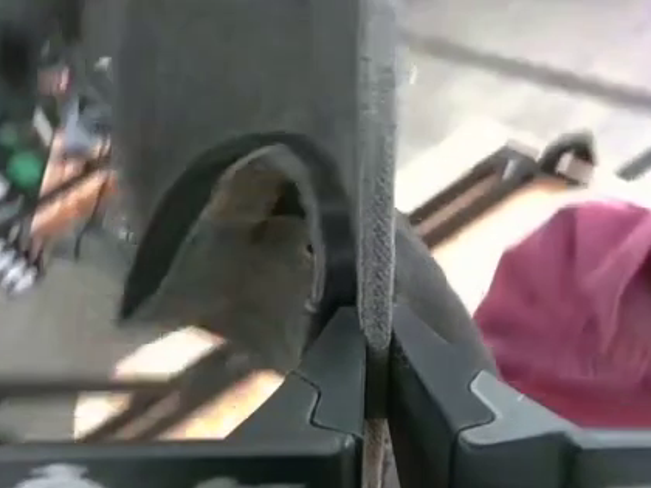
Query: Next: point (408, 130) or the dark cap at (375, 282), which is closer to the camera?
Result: The dark cap at (375, 282)
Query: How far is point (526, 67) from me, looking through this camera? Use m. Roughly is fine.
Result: 2.7 m
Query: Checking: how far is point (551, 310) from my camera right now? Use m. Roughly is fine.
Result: 0.4 m
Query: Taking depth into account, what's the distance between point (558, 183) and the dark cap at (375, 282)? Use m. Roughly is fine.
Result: 0.6 m
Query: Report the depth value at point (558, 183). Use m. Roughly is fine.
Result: 0.6 m
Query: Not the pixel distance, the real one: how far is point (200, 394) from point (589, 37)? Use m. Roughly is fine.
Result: 2.8 m
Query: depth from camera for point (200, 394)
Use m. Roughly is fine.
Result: 0.6 m
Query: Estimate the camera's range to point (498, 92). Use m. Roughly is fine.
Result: 2.6 m
